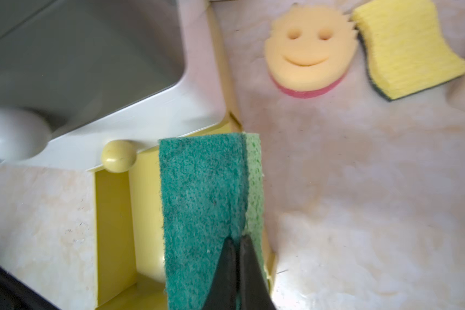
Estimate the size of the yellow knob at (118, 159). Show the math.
Actual size ≈ 2.8 cm
Edges: (118, 140), (118, 172)
Size in the image = 172 − 140 = 32 px
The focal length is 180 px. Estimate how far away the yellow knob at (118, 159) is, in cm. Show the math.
Distance from the camera = focal length × actual size ÷ size in the image = 180 × 2.8 ÷ 32 = 15.7 cm
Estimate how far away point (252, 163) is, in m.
0.10
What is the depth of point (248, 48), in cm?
28.4
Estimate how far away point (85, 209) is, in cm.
31.5
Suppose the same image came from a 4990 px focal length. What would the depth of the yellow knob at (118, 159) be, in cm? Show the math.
Distance from the camera = focal length × actual size ÷ size in the image = 4990 × 2.8 ÷ 32 = 436.6 cm
